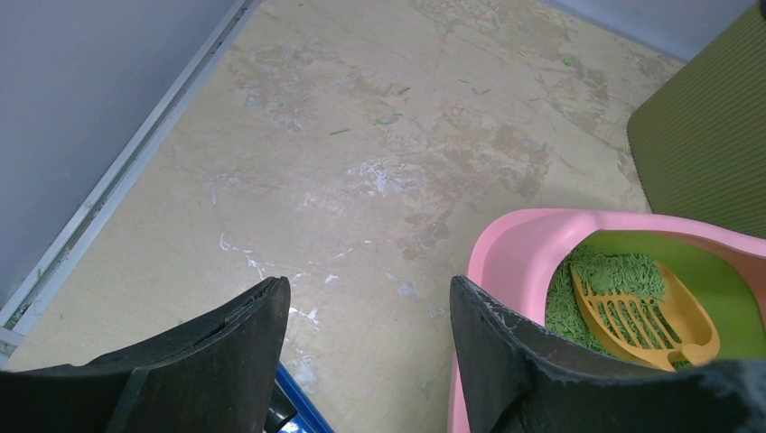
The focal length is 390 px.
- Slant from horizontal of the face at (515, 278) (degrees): 75
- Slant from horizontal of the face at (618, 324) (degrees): 20
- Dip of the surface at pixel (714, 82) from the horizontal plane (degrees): 83
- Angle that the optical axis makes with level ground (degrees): 70
